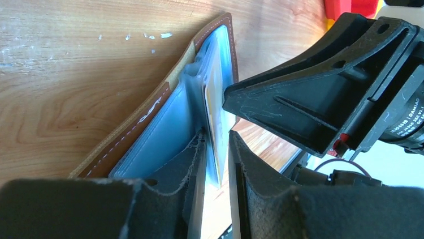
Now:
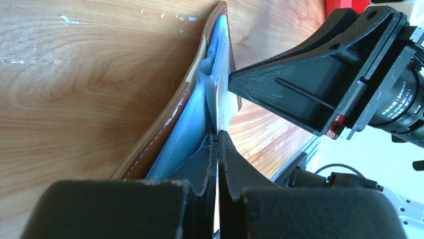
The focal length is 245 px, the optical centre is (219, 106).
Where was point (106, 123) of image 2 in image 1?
[66, 167]
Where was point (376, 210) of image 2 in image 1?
on the gripper
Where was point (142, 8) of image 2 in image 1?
[99, 34]
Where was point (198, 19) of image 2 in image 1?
[174, 34]
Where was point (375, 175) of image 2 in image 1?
[379, 167]
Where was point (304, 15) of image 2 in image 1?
[300, 9]
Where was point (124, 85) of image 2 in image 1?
[86, 122]
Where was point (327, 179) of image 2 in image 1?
[329, 177]
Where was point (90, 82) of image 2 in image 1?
[40, 129]
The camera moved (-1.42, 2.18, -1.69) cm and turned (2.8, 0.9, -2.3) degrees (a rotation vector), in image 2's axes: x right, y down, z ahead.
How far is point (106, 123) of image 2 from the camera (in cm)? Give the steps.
In image 1: (66, 167)
Lens distortion: small
Without the rotation = (66, 167) rotated by (-2.8, -0.9, 2.3) degrees = (56, 174)
Shift in y = 174 - 123 = 51 px
Pixels from centre = 174 - 106 = 68 px
Depth = (focal length * move down - pixels from centre * move ahead) / shift = (245 * 2.18 - 68 * (-1.69)) / 51 = (534.1 - (-114.92)) / 51 = 649.02 / 51 = 12.7 cm
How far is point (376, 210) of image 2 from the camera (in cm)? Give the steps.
In image 1: it moves with the camera, so can't triangulate
Depth ≈ 3.1 cm
